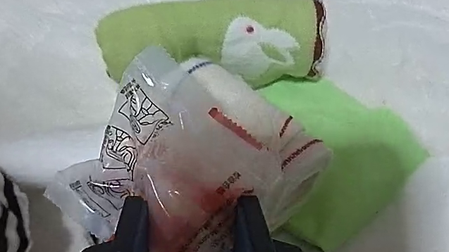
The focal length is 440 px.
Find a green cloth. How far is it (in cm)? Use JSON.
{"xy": [265, 40], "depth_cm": 20.2}
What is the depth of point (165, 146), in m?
0.126
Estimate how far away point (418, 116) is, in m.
0.211
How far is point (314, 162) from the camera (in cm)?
14.8
